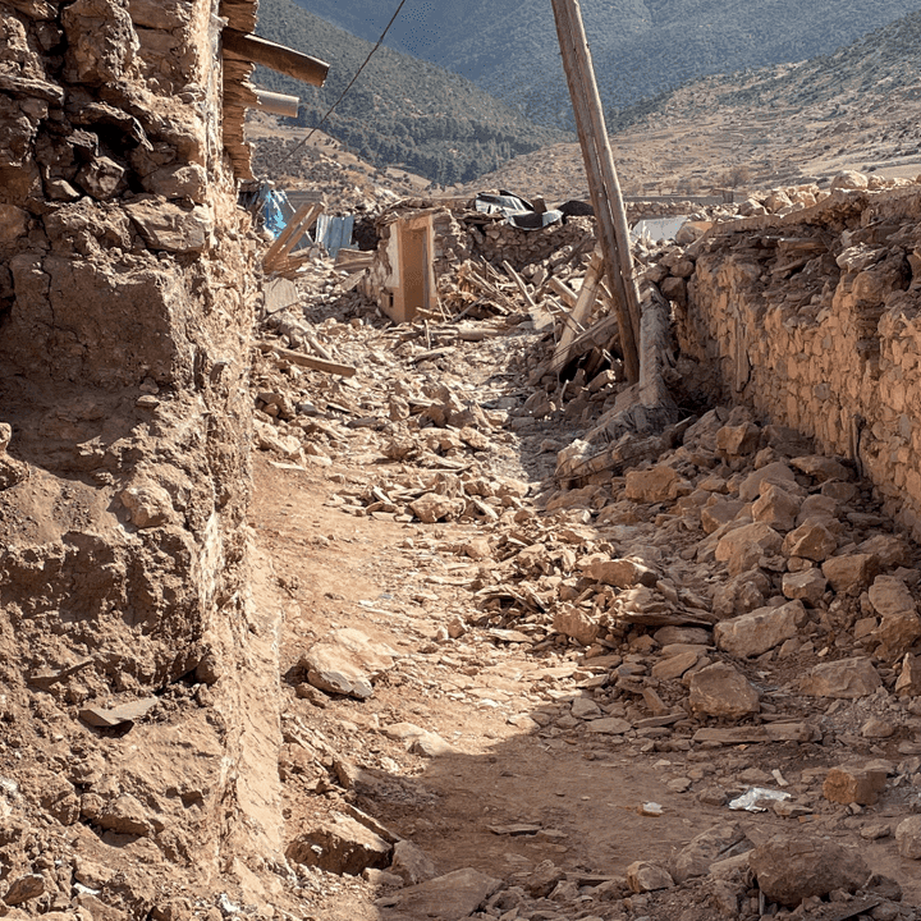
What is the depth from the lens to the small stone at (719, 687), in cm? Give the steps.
Edge pixels: (689, 694), (759, 694)
Real size parallel to the image plane ≈ 30.8 cm
Apparent size = 759 − 689 = 70 px
Focal length ≈ 1280 px
Distance = focal length × real size ÷ apparent size = 1280 × 30.8 ÷ 70 = 563.2 cm
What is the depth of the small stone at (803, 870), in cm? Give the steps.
Edge pixels: (757, 885), (863, 858)
Real size parallel to the image plane ≈ 30.0 cm
Apparent size = √((863 − 757)² + (885 − 858)²) = 109 px
Distance = focal length × real size ÷ apparent size = 1280 × 30.0 ÷ 109 = 352.3 cm
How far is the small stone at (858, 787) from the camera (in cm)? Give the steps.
Edge pixels: (822, 784), (885, 788)
Real size parallel to the image plane ≈ 23.0 cm
Apparent size = √((885 − 822)² + (788 − 784)²) = 63 px
Distance = focal length × real size ÷ apparent size = 1280 × 23.0 ÷ 63 = 467.3 cm
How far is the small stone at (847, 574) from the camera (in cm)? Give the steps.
Edge pixels: (821, 570), (880, 570)
Real size parallel to the image plane ≈ 29.7 cm
Apparent size = 880 − 821 = 59 px
Distance = focal length × real size ÷ apparent size = 1280 × 29.7 ÷ 59 = 644.3 cm
